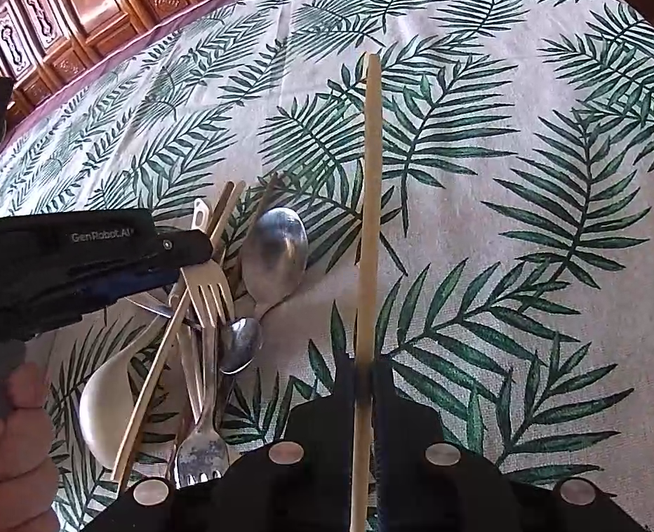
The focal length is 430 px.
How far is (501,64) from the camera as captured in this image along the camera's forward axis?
248mm

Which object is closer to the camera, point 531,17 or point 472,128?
point 472,128

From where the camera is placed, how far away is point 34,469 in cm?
12.4

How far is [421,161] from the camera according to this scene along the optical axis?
0.231 m

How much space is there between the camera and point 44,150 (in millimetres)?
571

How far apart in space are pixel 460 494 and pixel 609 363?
0.110m

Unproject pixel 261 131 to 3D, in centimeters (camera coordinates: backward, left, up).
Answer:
(-30.7, 5.0, 9.9)

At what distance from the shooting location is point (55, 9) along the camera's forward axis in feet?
3.604

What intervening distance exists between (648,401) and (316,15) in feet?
1.435

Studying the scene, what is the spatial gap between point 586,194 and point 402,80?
154 millimetres

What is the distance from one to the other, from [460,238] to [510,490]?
5.60 inches

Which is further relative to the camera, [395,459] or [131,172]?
[131,172]

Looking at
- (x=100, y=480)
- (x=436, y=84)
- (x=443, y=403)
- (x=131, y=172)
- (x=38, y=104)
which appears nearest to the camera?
(x=443, y=403)

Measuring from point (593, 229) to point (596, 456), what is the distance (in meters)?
0.100

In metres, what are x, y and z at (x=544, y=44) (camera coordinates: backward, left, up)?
(-0.245, -0.148, 0.155)

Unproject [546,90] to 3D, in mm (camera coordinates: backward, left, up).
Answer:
(-222, -131, 107)

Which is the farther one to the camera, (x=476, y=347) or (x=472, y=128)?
(x=472, y=128)

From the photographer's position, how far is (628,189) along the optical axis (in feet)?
0.558

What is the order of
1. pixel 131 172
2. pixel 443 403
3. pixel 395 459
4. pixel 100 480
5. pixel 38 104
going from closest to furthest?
pixel 395 459 → pixel 443 403 → pixel 100 480 → pixel 131 172 → pixel 38 104

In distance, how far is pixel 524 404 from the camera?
0.146m

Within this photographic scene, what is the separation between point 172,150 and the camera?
35.4cm

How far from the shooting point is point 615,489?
0.374 ft

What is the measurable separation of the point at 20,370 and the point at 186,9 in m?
1.286
